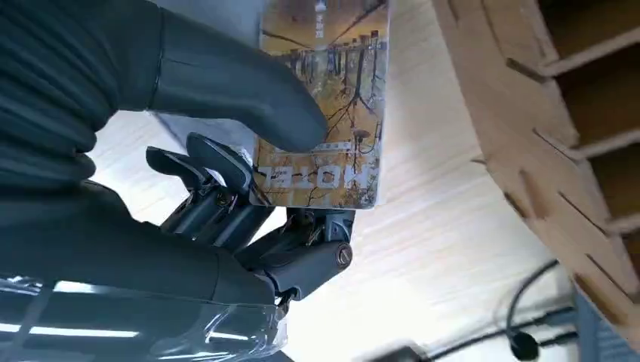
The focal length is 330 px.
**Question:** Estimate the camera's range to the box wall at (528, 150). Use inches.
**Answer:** Roughly 5.0 inches

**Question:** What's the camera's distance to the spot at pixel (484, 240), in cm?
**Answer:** Roughly 25.1 centimetres

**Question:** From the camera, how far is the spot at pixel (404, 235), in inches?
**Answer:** Roughly 9.7 inches

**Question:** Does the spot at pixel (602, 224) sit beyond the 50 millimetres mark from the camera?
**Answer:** Yes

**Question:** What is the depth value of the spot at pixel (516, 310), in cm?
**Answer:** Roughly 29.7 centimetres

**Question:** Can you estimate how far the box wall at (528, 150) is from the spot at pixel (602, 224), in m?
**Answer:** Roughly 0.039 metres

